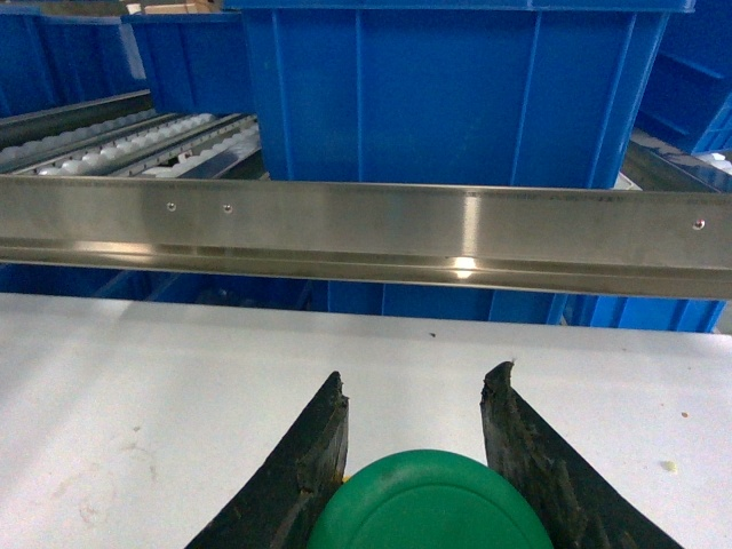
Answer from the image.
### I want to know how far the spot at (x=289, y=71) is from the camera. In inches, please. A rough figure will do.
15 in.

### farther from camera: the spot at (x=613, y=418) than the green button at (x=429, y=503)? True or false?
True.

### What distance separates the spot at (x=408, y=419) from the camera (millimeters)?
416 mm.

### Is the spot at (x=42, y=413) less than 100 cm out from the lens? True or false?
True.

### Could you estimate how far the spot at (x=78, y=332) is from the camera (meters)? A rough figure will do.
0.52 m.

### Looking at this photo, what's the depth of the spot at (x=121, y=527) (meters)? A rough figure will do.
0.35 m.

